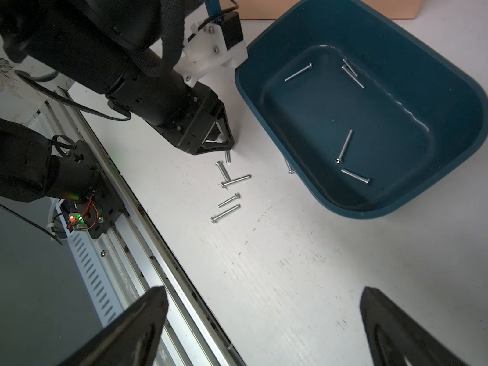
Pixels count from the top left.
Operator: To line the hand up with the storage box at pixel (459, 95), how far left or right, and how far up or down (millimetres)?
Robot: 183 to the right, 70 up
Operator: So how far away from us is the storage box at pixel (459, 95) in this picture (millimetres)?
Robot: 189
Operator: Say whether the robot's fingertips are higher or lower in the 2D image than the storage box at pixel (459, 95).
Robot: lower
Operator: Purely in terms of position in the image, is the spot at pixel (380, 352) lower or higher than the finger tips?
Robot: lower
